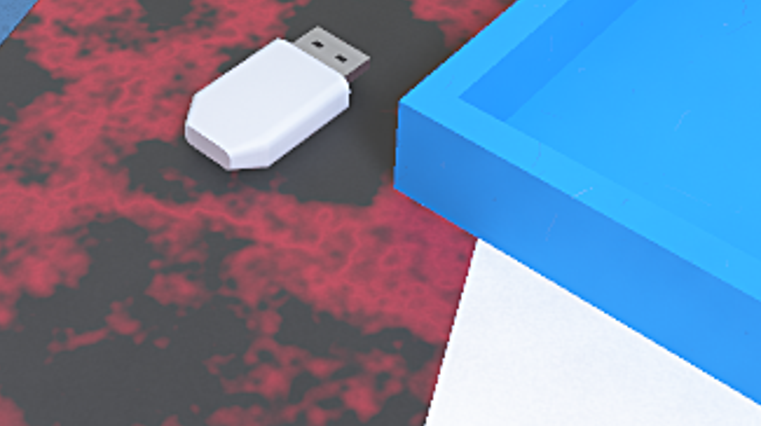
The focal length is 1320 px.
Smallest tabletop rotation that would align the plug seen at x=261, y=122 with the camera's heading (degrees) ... 39
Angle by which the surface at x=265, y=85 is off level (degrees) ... 0
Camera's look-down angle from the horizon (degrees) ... 47
